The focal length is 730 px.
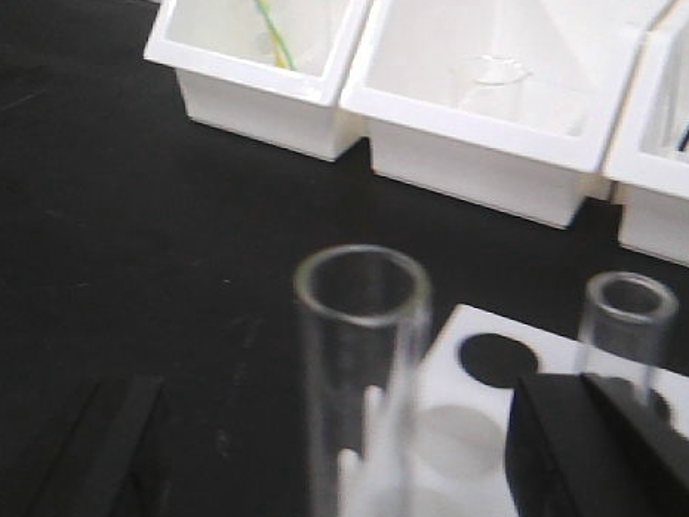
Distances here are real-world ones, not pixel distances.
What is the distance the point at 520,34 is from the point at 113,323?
399 mm

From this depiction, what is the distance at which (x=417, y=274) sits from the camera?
0.347 ft

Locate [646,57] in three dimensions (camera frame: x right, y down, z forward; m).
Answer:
(0.157, -0.105, 0.381)

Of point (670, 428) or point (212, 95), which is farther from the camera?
point (212, 95)

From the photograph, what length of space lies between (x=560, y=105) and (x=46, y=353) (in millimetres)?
417

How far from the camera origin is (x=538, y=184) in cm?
42.1

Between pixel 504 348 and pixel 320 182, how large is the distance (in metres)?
0.28

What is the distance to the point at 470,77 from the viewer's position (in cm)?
46.0

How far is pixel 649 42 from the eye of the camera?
0.38m

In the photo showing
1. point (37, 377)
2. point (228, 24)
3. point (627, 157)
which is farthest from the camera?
point (228, 24)

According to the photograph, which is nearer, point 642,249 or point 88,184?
point 642,249

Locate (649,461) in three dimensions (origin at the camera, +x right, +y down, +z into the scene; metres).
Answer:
(0.036, 0.024, 0.087)

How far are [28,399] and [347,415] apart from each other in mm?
259

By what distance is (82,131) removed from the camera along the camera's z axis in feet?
1.75

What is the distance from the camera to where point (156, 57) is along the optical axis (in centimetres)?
50.1

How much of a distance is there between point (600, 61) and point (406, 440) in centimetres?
51.6

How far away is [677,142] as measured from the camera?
49.9 centimetres

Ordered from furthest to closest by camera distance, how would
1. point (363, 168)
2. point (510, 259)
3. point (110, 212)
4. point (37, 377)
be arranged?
point (363, 168) > point (110, 212) > point (510, 259) > point (37, 377)

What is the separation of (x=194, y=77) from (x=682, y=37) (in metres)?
0.31

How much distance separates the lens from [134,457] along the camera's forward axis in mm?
93

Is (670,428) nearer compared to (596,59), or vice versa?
(670,428)

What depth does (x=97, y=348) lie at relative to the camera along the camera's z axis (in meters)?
0.35

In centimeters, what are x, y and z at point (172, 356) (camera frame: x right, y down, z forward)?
(-8.1, 4.6, 34.6)
